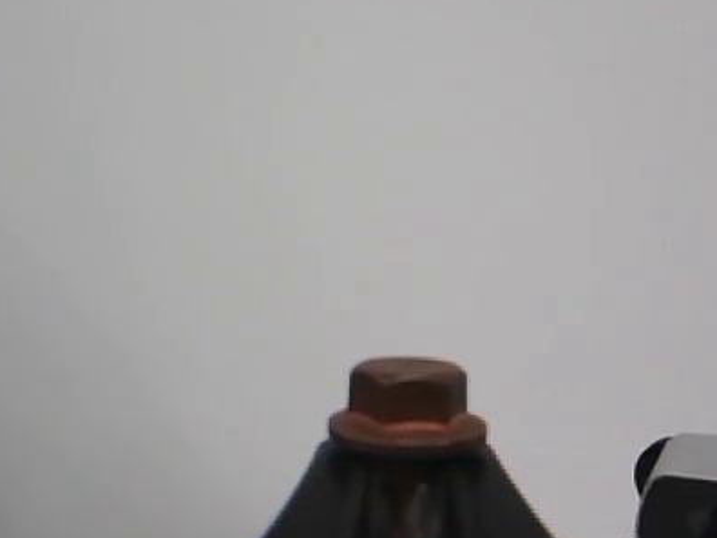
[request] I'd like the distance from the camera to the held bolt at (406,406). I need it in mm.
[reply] About 112 mm
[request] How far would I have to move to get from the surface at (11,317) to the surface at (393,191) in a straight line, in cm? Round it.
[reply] About 40 cm
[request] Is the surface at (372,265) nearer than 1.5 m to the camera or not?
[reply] Yes
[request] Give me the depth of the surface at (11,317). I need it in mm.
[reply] About 834 mm
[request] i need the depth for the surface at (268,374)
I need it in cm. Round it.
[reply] About 74 cm
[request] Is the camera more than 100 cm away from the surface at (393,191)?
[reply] No
